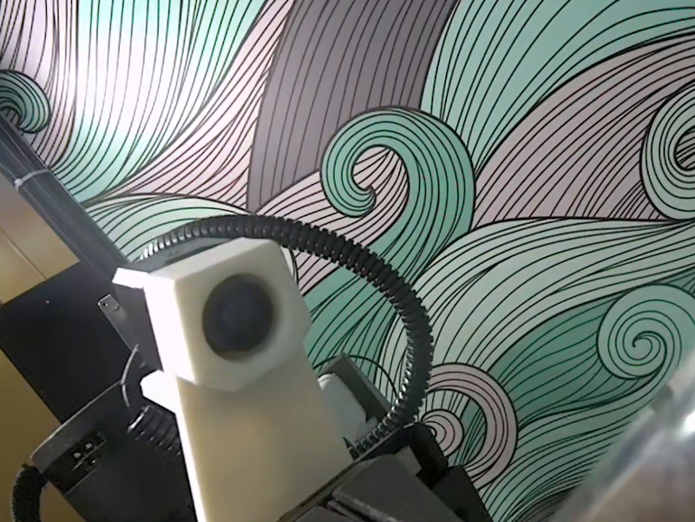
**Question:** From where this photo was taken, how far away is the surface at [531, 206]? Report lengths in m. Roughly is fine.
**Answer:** Roughly 0.66 meters from the viewpoint.

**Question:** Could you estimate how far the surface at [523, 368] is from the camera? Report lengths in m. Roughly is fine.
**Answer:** Maybe 0.71 meters.

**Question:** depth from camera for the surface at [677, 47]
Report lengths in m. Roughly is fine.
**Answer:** Depth: 0.59 meters.

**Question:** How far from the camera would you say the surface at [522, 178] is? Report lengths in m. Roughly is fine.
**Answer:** Its depth is about 0.65 meters.

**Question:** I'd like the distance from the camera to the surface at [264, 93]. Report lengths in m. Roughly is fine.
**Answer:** 0.68 meters.

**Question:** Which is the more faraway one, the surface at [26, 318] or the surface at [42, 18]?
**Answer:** The surface at [26, 318] is further.

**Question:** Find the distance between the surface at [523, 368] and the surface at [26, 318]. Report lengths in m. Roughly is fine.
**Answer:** Approximately 0.68 meters.

